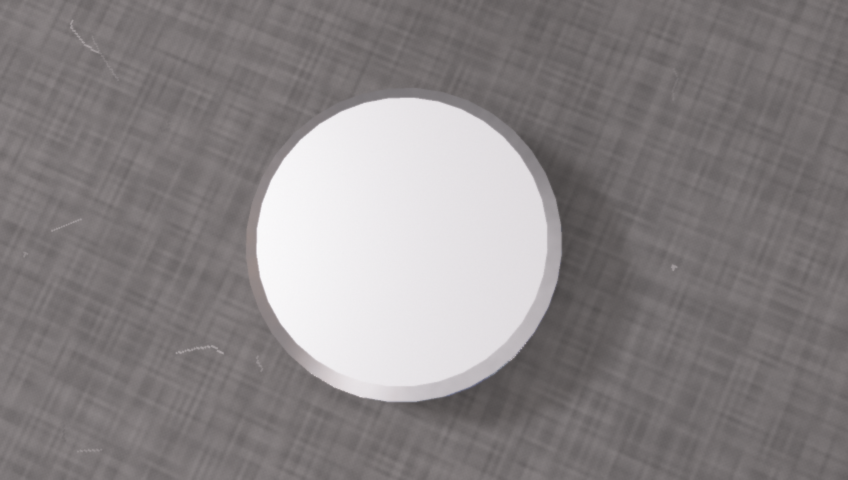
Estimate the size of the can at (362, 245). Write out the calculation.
Actual size ~ 8.4 cm
Edge pixels: (246, 245), (561, 245)
Size in pixels = 561 - 246 = 315 px
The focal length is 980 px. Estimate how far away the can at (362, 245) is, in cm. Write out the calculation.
Distance = focal length * actual size / size in pixels = 980 * 8.4 / 315 = 26.1 cm
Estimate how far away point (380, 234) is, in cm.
26.0
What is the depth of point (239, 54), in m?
0.307
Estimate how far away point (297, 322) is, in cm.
25.8
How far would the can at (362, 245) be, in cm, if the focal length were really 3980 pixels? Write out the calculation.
Distance = focal length * actual size / size in pixels = 3980 * 8.4 / 315 = 106.1 cm
